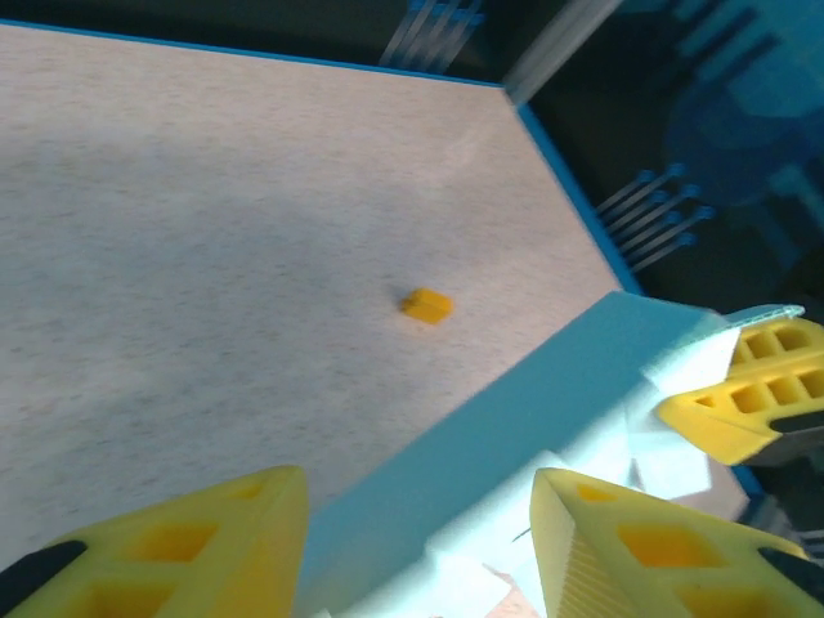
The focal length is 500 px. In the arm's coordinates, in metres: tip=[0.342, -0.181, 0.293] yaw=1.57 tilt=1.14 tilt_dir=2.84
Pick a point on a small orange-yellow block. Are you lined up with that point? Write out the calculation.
Small orange-yellow block: pixel (425, 307)
Spot straight below the gripper: (165, 587)
Gap right in the image ≈ 0.165 m
Gap up in the image ≈ 0.240 m
Image right, in the arm's axes = (cos(yaw), sin(yaw)) = (cos(1.57), sin(1.57)) = (0.001, 1.000)
Image up, in the arm's axes = (-sin(yaw), cos(yaw)) = (-1.000, 0.001)
Move = gap right × image right + gap up × image up = 0.165 × (0.001, 1.000) + 0.240 × (-1.000, 0.001) = (-0.240, 0.165) m
New position = tip + move = (0.342, -0.181) + (-0.240, 0.165) = (0.102, -0.016) m
Distance to move = √((-0.240)² + 0.165²) = 0.291 m
Lined up (within 0.02 m)? 0.291 ≥ 0.02, so no
